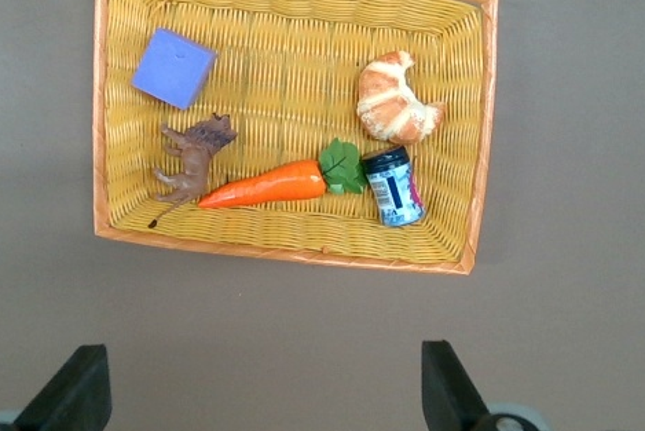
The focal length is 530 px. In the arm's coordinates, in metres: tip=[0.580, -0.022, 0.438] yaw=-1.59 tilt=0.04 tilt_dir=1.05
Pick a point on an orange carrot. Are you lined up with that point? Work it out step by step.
Orange carrot: pixel (297, 181)
Going straight down, the gripper lands at: (302, 176)
Gap right in the picture ≈ -0.005 m
Gap up in the picture ≈ -0.005 m
Picture right, in the arm's axes = (cos(yaw), sin(yaw)) = (cos(-1.59), sin(-1.59)) = (-0.019, -1.000)
Picture up, in the arm's axes = (-sin(yaw), cos(yaw)) = (1.000, -0.019)
Move = gap right × picture right + gap up × picture up = -0.005 × (-0.019, -1.000) + (-0.005) × (1.000, -0.019) = (-0.005, 0.005) m
Goal = tip + move = (0.580, -0.022) + (-0.005, 0.005) = (0.575, -0.017) m
Distance to move = √((-0.005)² + 0.005²) = 0.007 m
Lined up (within 0.02 m)? 0.007 < 0.02, so yes
